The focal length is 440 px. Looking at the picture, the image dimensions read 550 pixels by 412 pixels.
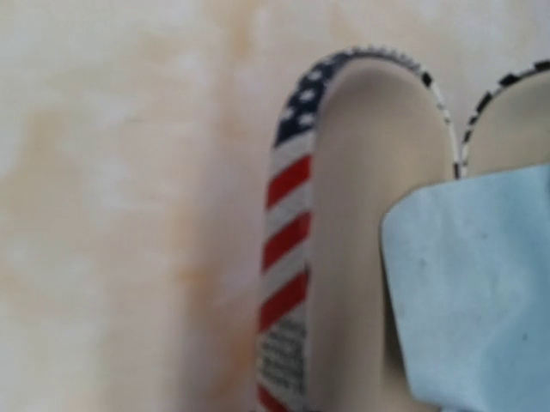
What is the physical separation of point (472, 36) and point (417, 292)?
17.0 centimetres

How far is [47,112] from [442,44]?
0.575 ft

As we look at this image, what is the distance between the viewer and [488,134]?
10.4 cm

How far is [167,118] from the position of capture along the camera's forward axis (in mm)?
132

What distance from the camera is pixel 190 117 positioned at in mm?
136

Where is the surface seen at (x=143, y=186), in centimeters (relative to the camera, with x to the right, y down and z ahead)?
(-3.8, -0.6, 12.8)

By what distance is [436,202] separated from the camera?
0.102 metres

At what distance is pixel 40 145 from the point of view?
11.4cm

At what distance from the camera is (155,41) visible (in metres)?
0.130

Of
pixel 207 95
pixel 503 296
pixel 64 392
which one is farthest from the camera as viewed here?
pixel 207 95

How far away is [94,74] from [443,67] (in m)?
0.156

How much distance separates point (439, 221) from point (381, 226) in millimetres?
14

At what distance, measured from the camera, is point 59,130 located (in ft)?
0.382

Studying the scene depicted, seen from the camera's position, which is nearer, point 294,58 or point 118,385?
point 118,385

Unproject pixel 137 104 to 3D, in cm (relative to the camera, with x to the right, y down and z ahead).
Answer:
(-4.0, -3.1, 12.7)

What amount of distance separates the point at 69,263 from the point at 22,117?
0.043m

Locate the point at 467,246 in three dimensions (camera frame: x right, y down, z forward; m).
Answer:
(0.047, 0.010, 0.099)

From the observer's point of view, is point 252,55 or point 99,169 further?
point 252,55

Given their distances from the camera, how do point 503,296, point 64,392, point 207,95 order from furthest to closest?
point 207,95, point 64,392, point 503,296

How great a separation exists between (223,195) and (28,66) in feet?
0.232

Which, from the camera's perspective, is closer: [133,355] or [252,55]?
[133,355]

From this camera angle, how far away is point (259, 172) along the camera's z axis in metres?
0.146

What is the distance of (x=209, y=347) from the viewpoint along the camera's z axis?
0.136m
